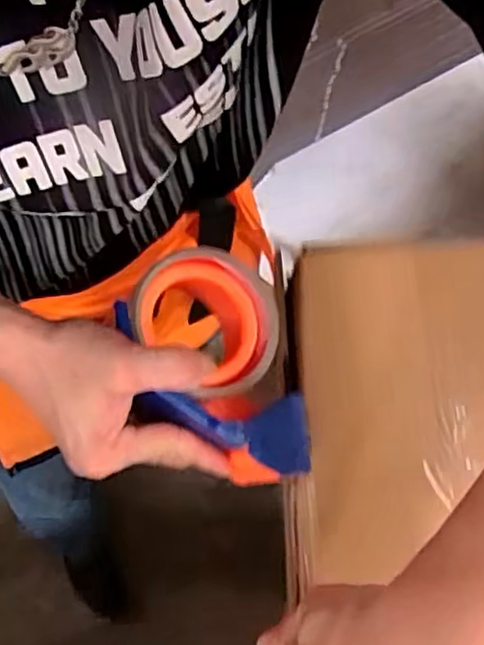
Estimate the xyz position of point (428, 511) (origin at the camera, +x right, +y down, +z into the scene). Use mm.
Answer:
(105, 108, 366)

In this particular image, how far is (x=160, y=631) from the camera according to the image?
1221 millimetres

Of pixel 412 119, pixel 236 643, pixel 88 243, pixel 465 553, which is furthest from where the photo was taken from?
pixel 412 119

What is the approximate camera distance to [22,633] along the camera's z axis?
4.056ft

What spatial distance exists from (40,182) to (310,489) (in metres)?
0.222

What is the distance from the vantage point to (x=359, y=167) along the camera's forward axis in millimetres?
1425

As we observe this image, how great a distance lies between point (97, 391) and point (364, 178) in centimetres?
119.2

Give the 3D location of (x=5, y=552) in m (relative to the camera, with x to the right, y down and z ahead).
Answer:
(-0.484, 0.470, 1.278)

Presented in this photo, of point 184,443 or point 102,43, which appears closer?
point 102,43

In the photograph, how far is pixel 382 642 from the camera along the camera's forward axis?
261 millimetres

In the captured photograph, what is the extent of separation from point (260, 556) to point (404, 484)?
3.385 ft

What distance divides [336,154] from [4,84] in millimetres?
1223

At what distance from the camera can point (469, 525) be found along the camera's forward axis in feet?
0.807

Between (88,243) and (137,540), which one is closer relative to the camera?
(88,243)

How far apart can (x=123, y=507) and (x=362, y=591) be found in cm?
105.3

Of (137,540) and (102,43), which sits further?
(137,540)

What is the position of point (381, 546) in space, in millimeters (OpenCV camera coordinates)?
(78, 126, 362)

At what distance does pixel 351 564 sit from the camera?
0.359 m

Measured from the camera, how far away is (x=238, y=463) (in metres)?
0.379

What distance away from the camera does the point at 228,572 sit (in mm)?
1305

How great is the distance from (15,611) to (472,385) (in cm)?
117.3

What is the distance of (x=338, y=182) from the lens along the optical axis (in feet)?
4.640

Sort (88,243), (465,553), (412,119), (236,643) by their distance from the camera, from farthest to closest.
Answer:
(412,119), (236,643), (88,243), (465,553)
